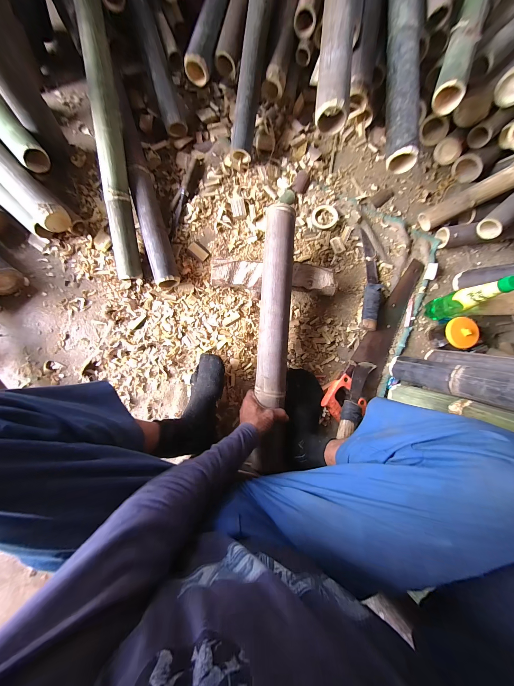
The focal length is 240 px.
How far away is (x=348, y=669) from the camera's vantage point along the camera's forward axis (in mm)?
163

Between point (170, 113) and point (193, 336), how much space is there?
1.928 ft

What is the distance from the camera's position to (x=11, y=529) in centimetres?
26.5

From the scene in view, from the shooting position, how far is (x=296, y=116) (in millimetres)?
724

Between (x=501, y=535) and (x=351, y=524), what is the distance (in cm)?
14.1

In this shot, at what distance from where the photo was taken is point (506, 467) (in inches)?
8.27

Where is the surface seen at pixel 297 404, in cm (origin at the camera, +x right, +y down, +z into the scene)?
(10.1, 15.3, 60.4)

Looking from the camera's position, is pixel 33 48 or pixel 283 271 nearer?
pixel 283 271

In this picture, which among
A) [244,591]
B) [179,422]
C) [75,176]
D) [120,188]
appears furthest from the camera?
[75,176]

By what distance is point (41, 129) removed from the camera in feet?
1.877

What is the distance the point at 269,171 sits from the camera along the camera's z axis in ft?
2.268

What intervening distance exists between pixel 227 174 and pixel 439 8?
582 millimetres

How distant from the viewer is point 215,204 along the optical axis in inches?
26.42

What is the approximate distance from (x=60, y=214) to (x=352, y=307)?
2.534 feet

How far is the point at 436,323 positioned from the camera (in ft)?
2.231

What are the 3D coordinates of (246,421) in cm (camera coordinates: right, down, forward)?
(-2.2, 16.2, 49.9)

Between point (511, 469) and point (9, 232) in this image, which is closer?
point (511, 469)

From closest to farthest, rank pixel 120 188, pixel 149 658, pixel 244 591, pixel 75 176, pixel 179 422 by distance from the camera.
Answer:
pixel 149 658, pixel 244 591, pixel 179 422, pixel 120 188, pixel 75 176

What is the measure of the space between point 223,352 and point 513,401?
590 millimetres

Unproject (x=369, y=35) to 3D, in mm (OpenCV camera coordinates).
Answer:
(275, -750, 591)

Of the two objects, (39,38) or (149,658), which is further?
(39,38)

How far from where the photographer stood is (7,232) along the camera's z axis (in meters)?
0.625

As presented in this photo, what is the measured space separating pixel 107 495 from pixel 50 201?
63.6 cm
